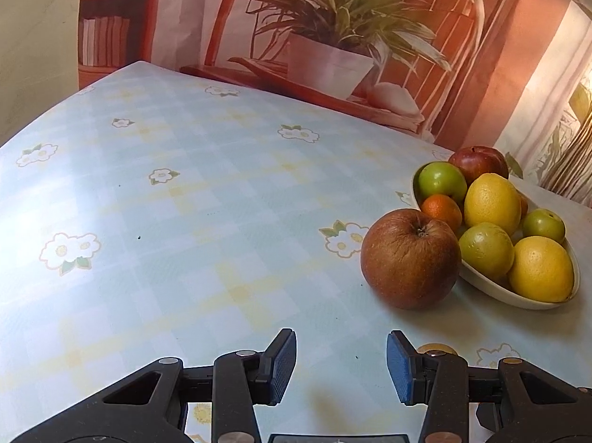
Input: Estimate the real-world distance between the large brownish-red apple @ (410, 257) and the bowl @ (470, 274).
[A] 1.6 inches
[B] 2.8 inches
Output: B
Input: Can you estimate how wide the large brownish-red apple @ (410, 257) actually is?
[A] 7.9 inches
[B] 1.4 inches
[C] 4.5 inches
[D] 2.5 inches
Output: D
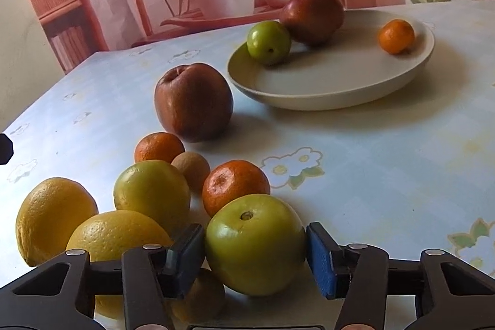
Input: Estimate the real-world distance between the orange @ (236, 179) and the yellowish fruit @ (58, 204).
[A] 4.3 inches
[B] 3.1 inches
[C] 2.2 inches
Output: A
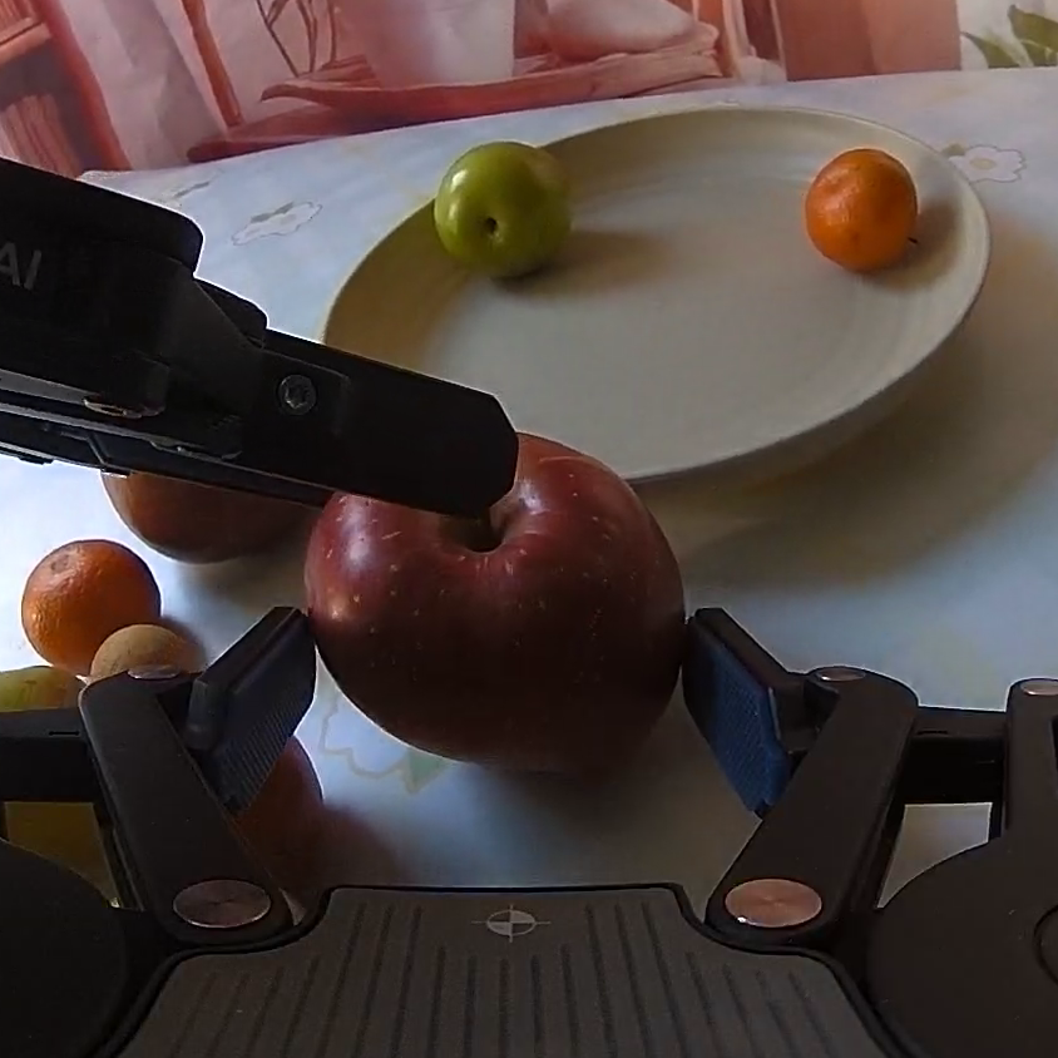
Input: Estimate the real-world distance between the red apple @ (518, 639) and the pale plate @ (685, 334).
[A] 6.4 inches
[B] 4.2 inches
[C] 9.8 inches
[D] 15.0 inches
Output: A
